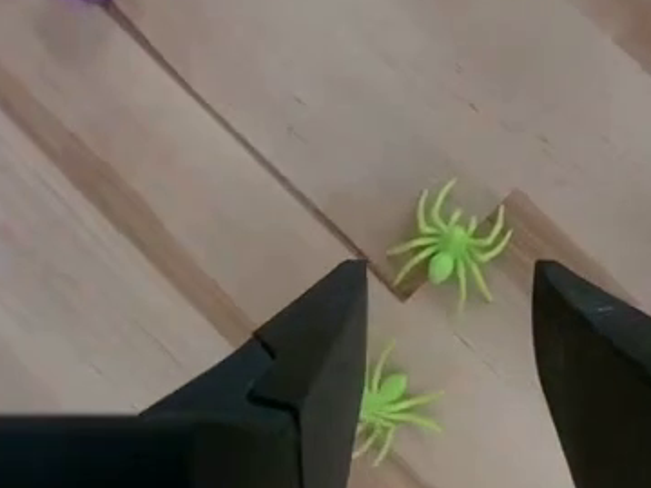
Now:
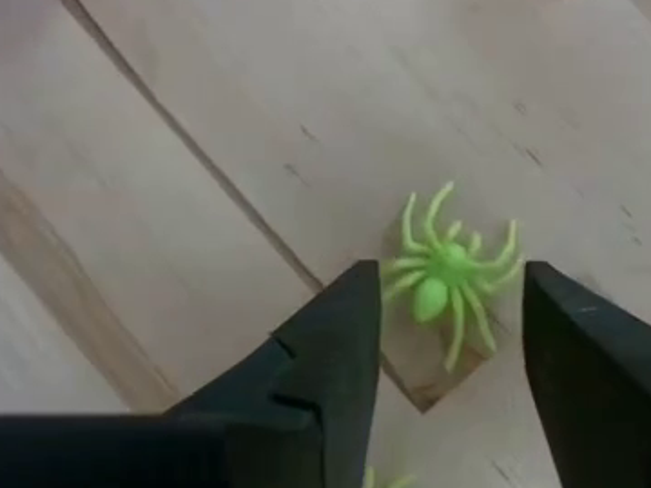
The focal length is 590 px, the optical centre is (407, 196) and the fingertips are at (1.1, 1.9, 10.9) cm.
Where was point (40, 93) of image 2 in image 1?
[110, 90]
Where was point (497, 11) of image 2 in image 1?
out of view
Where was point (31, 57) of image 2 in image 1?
[101, 64]
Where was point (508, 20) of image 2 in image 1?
[445, 1]
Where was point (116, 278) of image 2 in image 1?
[183, 224]
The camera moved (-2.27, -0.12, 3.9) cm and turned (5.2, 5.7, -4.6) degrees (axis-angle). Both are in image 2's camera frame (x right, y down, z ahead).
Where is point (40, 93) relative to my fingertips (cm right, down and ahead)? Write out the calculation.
Match in image 1: (110, 90)
Lens distortion: small
With the camera's turn undone = (110, 90) rotated by (-5.2, -5.7, 4.6) degrees = (45, 113)
Parallax in y = 113 - 93 = 20 px
Pixels from centre = 113 - 196 = -83 px
Depth = (focal length * move down - pixels from centre * move ahead) / parallax = (590 * (-0.12) - (-83) * 3.9) / 20 = (-70.8 - (-323.7)) / 20 = 252.9 / 20 = 12.6 cm
Right of the camera = (x - centre x) * depth / focal length = (40 - 407) * 12.6 / 590 = -7.8 cm
Down from the camera = (y - centre y) * depth / focal length = (93 - 196) * 12.6 / 590 = -2.2 cm
From the fingertips = (right, down, depth) - fingertips = (-7.8, -2.2, 12.6) - (1.1, 1.9, 10.9) = (-8.9, -4.1, 1.7) cm
Is that point where the fingertips would close? no
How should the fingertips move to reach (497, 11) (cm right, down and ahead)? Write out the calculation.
Match in image 1: out of view, so can't triangulate
Depth: about 12.0 cm
Right of the camera = (x - centre x) * depth / focal length = (497 - 407) * 12.0 / 590 = 1.8 cm
Down from the camera = (y - centre y) * depth / focal length = (11 - 196) * 12.0 / 590 = -3.8 cm
From the fingertips = (right, down, depth) - fingertips = (1.8, -3.8, 12.0) - (1.1, 1.9, 10.9) = (0.7, -5.7, 1.1) cm
Is that point where the fingertips would close? no
